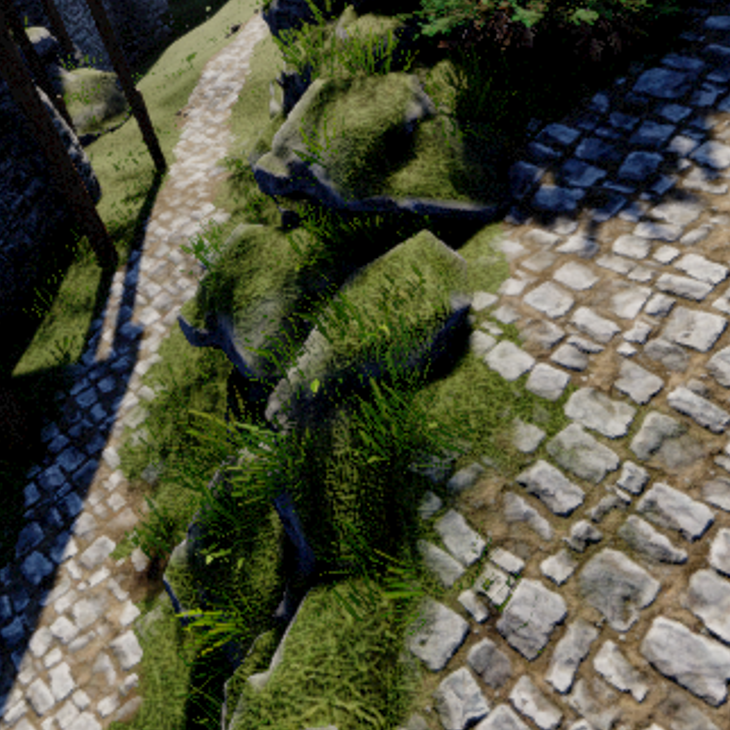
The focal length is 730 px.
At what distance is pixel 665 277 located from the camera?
5792mm

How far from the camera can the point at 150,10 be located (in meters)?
27.5

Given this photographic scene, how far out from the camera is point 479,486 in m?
5.01

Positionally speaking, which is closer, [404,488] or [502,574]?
[502,574]

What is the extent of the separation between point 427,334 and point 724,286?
84.4 inches

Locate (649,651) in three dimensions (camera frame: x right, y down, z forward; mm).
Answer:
(1514, 1537, 4321)

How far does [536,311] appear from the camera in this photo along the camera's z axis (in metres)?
5.81

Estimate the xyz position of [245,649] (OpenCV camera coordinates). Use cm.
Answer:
(-93, 213, 561)

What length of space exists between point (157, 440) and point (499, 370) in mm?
4918

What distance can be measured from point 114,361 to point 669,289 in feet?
24.5

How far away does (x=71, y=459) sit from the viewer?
8.96 metres

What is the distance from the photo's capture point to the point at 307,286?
7.29 meters

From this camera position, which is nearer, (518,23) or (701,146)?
(701,146)

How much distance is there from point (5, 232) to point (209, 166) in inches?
157

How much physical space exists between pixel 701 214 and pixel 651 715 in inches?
150

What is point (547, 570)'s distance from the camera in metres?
4.66

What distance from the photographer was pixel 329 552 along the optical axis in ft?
17.2

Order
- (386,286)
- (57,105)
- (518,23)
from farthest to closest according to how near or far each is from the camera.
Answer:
(57,105)
(518,23)
(386,286)

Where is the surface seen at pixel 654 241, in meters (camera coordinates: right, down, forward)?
(2.27, -1.02, 6.06)

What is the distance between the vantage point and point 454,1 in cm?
709

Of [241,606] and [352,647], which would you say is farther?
[241,606]

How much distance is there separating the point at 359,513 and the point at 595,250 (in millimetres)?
2900

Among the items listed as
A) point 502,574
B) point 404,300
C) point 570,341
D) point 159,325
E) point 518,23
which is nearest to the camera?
point 502,574
